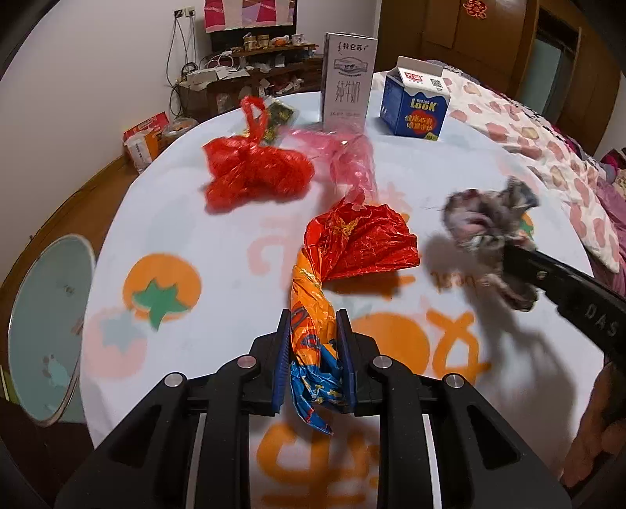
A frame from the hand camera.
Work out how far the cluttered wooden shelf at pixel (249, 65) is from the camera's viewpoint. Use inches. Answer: Approximately 52.2 in
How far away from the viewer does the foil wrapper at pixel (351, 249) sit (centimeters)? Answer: Approximately 13.9 cm
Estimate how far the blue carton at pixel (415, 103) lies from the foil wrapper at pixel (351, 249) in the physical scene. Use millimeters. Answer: Approximately 241 mm
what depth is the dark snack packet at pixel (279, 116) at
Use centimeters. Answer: Approximately 26.9 cm
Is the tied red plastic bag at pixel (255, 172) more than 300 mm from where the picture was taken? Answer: No
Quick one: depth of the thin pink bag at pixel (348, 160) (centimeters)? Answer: Approximately 17.5 cm
